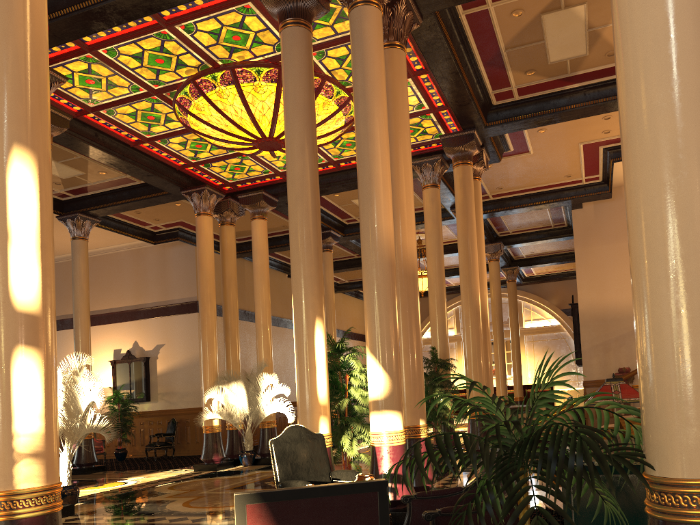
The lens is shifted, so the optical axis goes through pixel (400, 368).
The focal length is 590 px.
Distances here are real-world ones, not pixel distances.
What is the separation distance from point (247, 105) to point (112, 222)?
774 cm

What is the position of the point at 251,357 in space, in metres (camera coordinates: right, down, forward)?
(-4.71, -0.34, 19.19)

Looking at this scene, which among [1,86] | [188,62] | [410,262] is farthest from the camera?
[188,62]

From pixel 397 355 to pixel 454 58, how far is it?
15.7 feet

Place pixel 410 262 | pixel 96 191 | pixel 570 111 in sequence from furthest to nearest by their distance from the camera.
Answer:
pixel 96 191
pixel 570 111
pixel 410 262

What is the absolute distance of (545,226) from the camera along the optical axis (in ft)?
60.4

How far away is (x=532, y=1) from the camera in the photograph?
7.63 meters

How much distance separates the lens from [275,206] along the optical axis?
523 inches

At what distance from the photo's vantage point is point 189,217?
1526 centimetres

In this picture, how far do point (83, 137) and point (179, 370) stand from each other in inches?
314

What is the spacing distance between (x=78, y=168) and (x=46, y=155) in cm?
1006

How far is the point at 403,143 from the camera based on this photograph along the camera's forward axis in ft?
22.7

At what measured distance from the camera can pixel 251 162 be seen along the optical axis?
12011 mm

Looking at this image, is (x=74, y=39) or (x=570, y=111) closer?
(x=74, y=39)

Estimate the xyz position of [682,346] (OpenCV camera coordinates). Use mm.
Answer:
(953, -74, 1985)

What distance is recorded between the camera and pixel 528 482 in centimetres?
789

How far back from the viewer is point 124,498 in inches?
353

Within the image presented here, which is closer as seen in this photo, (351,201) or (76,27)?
(76,27)

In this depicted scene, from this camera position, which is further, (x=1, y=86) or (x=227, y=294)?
(x=227, y=294)

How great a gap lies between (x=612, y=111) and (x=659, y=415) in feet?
32.0

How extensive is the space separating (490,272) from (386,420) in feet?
45.2

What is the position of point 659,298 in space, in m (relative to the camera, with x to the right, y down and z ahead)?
(0.90, -0.24, 2.03)

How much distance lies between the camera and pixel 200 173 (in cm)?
1239
